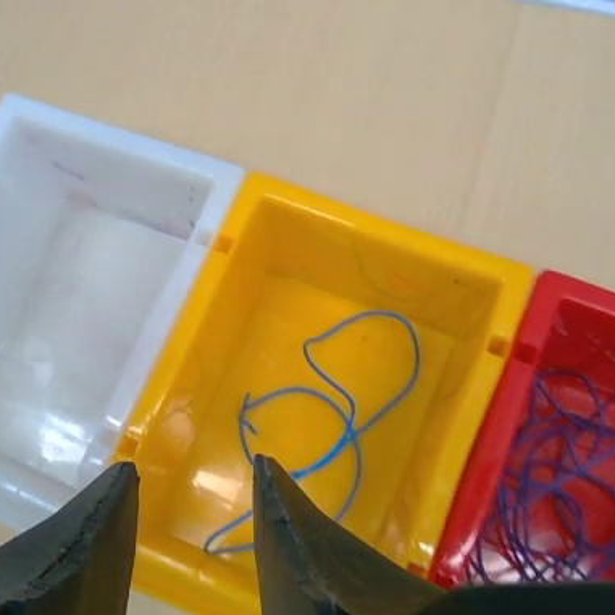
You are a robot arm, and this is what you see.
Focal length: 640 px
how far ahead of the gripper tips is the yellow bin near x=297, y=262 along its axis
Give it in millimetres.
The yellow bin near x=297, y=262 is 159 mm ahead.

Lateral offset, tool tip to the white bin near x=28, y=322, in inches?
Best guess: 3.8 in left.

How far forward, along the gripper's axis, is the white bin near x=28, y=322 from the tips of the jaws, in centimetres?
Close to 16.9 cm.

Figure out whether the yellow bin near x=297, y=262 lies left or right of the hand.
From what I can see, right.

